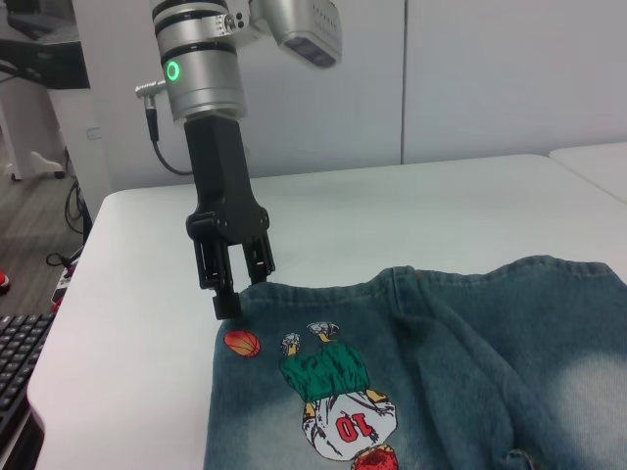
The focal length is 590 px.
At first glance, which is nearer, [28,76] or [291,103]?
[291,103]

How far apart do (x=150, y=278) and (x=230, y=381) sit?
186 millimetres

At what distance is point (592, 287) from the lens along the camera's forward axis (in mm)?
473

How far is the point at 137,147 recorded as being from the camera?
0.758 meters

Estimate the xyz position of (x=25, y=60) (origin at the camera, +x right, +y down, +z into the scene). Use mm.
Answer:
(-608, -366, 1239)

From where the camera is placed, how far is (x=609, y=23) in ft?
2.451

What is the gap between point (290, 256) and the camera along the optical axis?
564 millimetres

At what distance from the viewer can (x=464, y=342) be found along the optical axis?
389mm

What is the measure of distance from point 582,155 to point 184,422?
0.622 m

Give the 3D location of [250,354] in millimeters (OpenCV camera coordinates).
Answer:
(-49, 83, 416)

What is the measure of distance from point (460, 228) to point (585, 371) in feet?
0.744

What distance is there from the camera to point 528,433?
12.65 inches

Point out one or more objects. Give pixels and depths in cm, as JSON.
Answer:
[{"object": "keyboard", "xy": [20, 352], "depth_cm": 69.8}, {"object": "printed basketball", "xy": [243, 344], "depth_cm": 42.4}]

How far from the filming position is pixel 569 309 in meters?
0.450

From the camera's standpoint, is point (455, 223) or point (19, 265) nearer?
point (455, 223)

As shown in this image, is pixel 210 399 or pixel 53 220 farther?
pixel 53 220

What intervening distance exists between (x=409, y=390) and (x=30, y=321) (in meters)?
0.562

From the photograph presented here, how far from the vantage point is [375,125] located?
2.552 ft
